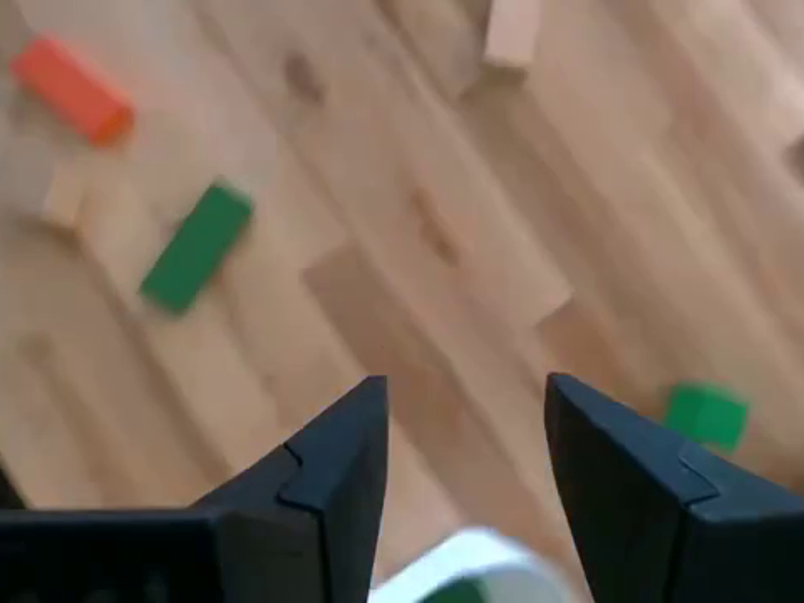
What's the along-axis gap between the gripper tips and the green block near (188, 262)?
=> 0.194 metres ahead.
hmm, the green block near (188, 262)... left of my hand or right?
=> Going by the photo, left.
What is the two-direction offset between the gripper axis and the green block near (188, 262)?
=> The gripper should go 0.139 metres to the left and 0.029 metres down.
